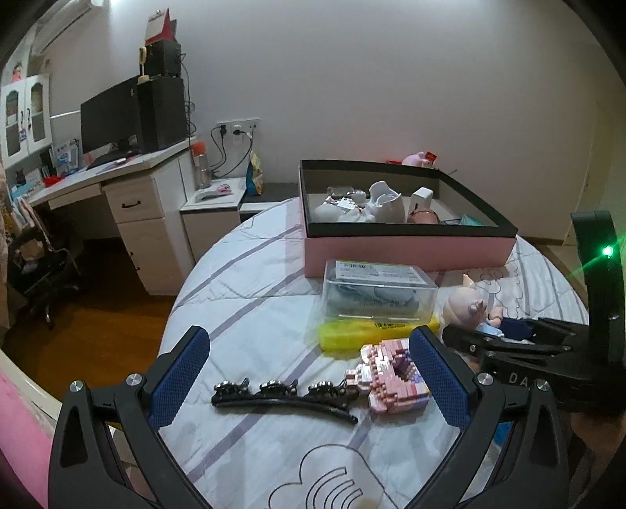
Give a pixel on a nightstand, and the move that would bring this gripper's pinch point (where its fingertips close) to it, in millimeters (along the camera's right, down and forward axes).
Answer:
(211, 208), offset (-436, -263, 898)

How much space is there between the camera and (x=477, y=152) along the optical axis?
125.1 cm

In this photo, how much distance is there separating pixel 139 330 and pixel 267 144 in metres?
1.211

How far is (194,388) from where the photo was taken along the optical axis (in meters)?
0.136

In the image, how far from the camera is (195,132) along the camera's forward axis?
3.777ft

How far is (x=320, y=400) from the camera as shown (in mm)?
127

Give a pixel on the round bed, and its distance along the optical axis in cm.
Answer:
(250, 298), 21.0 cm

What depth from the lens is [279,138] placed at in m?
1.222

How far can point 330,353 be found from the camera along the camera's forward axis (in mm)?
167

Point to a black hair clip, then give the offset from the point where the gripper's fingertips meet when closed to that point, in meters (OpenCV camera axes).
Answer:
(282,397), offset (-0.015, 0.051, -0.002)

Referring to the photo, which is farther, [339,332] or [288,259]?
[288,259]

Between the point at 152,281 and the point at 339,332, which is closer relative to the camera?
the point at 339,332

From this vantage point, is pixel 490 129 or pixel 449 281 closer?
pixel 449 281

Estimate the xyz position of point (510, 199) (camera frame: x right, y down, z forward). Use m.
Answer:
(1.727, -0.495, 1.454)

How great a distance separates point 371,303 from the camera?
0.175 m

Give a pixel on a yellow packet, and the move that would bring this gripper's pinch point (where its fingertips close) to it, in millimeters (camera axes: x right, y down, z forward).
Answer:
(352, 333), offset (33, 20, 36)

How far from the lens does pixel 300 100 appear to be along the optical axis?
1094 millimetres

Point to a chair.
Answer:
(43, 266)

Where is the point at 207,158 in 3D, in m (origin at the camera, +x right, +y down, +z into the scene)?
(-0.585, -0.579, 1.239)

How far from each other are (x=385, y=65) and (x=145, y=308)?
187.8 cm

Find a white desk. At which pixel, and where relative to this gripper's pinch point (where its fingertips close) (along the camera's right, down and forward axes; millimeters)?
[117,184], offset (-803, -346, 623)

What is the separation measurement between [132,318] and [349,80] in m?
1.737

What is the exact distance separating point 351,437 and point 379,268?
135 millimetres
